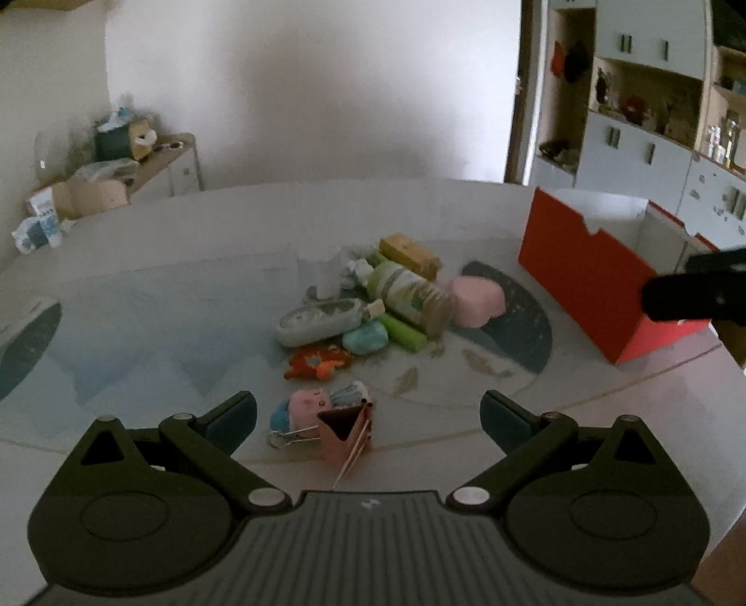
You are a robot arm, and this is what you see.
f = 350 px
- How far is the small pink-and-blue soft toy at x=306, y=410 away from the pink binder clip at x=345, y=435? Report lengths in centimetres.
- 3.1 centimetres
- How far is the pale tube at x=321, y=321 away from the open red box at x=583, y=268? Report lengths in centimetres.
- 26.1 centimetres
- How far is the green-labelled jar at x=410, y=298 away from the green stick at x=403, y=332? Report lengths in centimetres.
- 3.0 centimetres
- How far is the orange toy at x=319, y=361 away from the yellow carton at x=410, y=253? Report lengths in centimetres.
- 16.5 centimetres
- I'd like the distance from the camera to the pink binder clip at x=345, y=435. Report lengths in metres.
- 0.192 metres
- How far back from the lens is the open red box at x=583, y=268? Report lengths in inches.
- 12.1 inches
